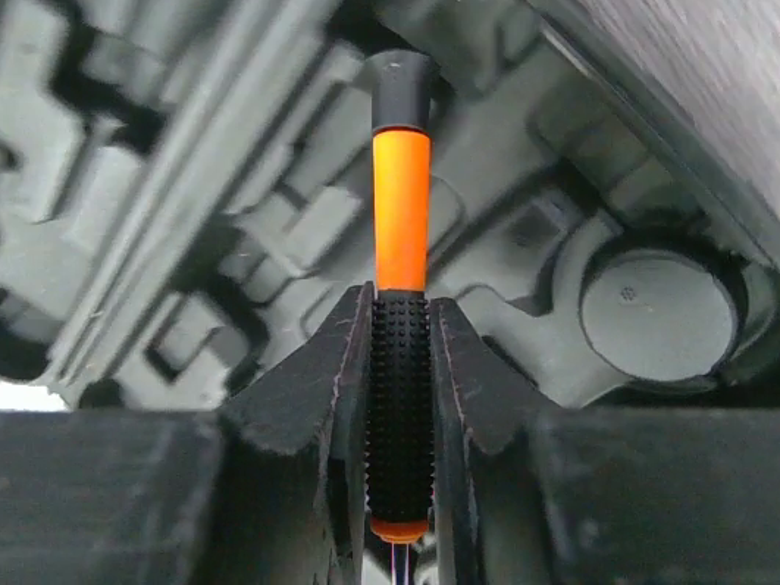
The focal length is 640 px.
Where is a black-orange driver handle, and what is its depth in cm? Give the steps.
Position in the image: (400, 378)
Edges: (398, 543), (403, 50)
Span in the image = √((403 − 398)² + (543 − 50)²) = 493 px
True span ≈ 9.2 cm
Distance from the camera = focal length × true span / span in the image = 640 × 9.2 / 493 = 11.9 cm
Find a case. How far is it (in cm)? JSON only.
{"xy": [84, 47], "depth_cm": 17.8}
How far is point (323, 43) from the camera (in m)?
0.148
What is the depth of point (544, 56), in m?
0.141
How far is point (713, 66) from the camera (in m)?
0.148
